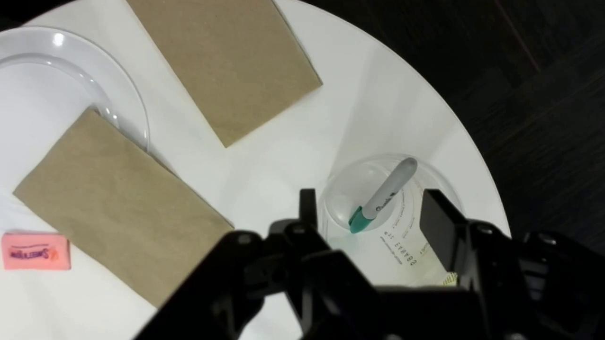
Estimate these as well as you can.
(1) How far back from the lens is the surface at (568, 235), in metres? No need to be exact.
Solution: 1.11 metres
(2) Not the pixel distance, the real one: how far is the surface at (268, 273) from the green cap at (360, 221), in metres? No need to be exact.
Solution: 0.18 metres
(3) How far is the green cap at (360, 221) from where the picture was taken, in metres? No need to be exact.
Solution: 0.28 metres
(4) What's the distance to the surface at (480, 285) from the camera position, in metres? No need to be exact.
Solution: 0.09 metres
(5) Which of these is closer to the viewer: the surface at (3, 292) or the surface at (268, 273)?
Solution: The surface at (268, 273)
(6) The surface at (238, 44) closer than the surface at (435, 201)? Answer yes or no.
Solution: No
(7) Guess how far the surface at (563, 46) is from the lens. Measure in metres. No need to be exact.
Solution: 1.03 metres
